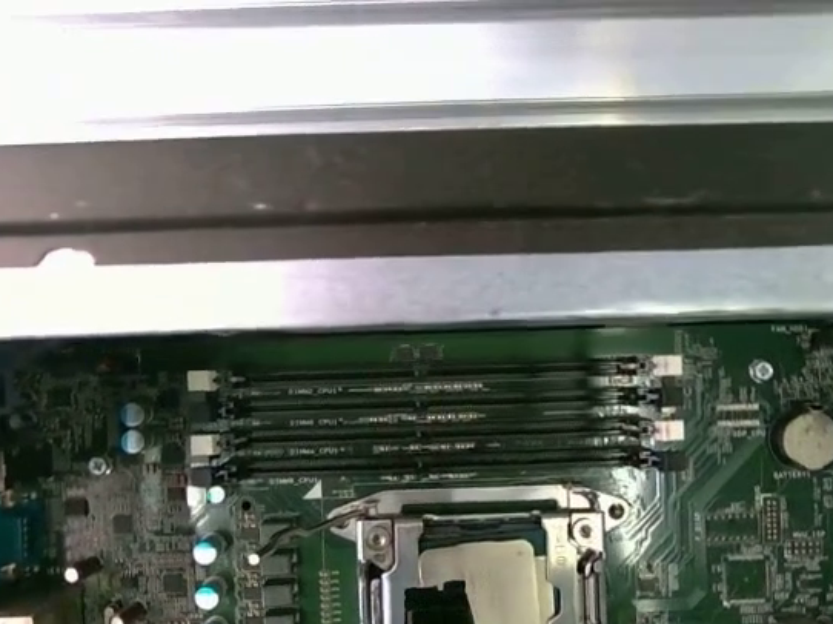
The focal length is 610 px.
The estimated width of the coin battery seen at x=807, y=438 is 2.2 centimeters.
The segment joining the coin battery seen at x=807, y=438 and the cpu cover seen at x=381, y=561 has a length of 14.9 centimeters.
